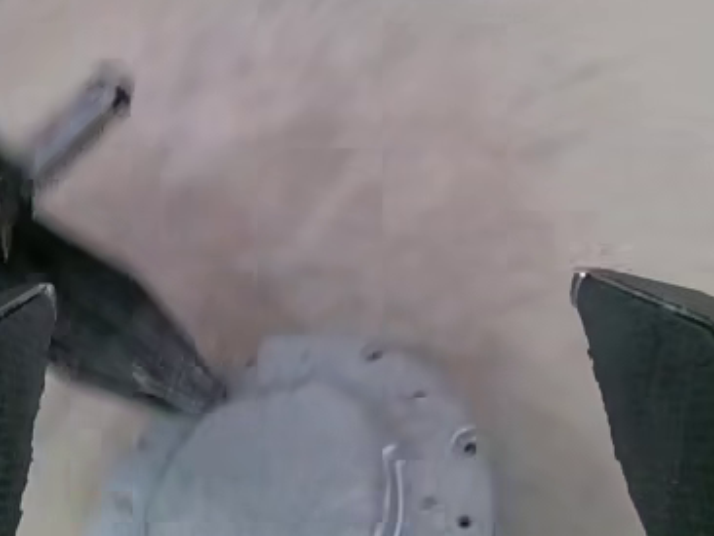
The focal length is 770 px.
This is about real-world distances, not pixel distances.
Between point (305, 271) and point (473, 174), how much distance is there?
64 millimetres

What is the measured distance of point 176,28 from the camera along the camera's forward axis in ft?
1.219

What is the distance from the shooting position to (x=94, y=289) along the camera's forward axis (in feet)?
0.610

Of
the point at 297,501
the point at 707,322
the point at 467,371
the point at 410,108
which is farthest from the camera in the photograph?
the point at 410,108

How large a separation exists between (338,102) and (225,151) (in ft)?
0.159

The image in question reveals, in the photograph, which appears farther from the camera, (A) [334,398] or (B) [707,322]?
(A) [334,398]

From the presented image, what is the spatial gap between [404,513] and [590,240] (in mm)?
106

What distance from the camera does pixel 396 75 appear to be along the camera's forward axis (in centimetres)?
30.3

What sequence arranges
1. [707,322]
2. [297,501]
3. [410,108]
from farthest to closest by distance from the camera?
[410,108] > [297,501] > [707,322]

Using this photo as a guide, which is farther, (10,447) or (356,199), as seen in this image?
(356,199)

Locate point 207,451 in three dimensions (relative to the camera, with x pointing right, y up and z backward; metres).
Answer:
(-0.035, -0.043, -0.180)

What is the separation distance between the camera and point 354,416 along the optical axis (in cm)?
17.7

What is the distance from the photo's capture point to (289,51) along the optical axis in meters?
0.333

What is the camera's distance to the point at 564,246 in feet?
0.762

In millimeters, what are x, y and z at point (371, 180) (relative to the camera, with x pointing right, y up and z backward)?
(4, 31, -270)

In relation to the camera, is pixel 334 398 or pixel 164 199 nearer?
pixel 334 398

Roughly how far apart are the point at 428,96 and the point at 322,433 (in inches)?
6.13

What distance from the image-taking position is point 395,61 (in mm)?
308

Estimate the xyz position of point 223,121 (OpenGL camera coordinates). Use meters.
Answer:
(-0.056, 0.061, -0.315)

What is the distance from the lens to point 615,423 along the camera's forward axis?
98 millimetres

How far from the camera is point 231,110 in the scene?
31.8 cm

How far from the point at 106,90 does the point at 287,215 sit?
76 mm

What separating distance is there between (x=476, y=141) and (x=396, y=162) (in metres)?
0.028
